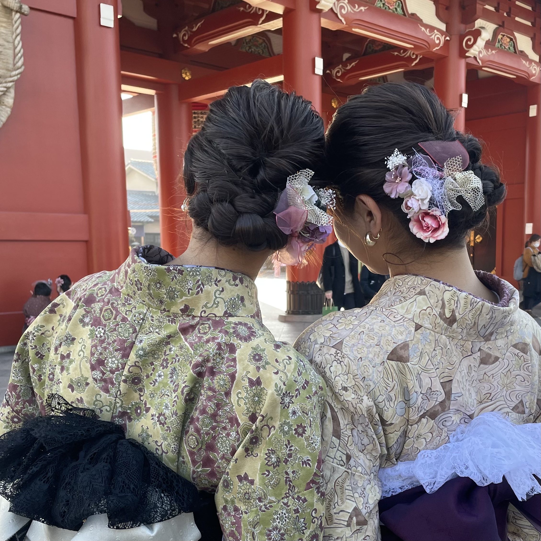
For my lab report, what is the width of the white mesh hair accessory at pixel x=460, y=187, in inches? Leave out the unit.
2.3
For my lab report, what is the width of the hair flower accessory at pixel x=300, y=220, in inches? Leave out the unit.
3.1
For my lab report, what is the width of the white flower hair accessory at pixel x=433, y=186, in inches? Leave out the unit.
5.5
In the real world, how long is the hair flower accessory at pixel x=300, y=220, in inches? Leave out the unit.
5.4
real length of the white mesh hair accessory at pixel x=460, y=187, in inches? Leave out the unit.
3.3
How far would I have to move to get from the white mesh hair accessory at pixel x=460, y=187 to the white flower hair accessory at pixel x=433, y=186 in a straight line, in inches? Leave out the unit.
1.7
